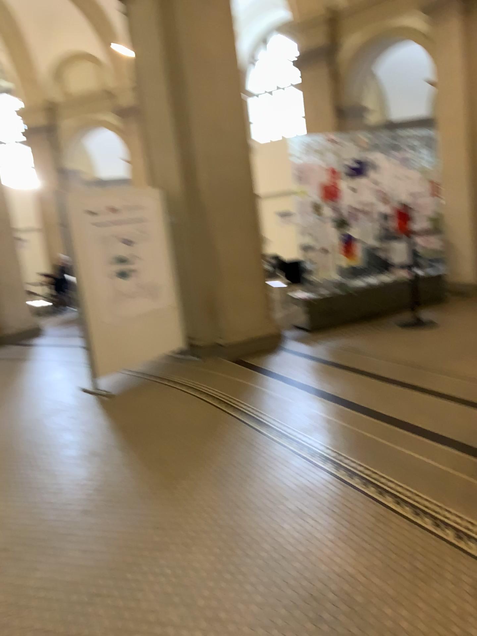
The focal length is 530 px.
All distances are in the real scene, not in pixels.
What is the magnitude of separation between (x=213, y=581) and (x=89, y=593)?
533mm

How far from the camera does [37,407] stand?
491 centimetres

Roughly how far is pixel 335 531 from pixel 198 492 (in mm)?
852

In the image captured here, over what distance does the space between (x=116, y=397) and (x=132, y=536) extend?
2403 mm

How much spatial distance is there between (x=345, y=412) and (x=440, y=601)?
1934mm

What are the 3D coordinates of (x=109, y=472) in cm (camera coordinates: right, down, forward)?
(-83, 99, 338)

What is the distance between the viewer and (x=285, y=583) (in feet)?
7.07

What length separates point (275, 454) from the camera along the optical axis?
3.34 metres

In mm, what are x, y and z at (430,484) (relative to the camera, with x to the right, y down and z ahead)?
(979, 866, 2734)

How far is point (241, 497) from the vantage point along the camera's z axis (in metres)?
2.87

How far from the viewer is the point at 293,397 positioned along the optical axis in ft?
14.0

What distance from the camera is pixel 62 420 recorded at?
4.49 metres

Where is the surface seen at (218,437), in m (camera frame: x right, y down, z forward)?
(-0.15, 0.85, 3.72)

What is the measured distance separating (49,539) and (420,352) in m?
3.55

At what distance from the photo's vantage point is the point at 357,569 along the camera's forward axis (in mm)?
2184

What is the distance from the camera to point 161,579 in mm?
2285

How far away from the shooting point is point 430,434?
331 centimetres
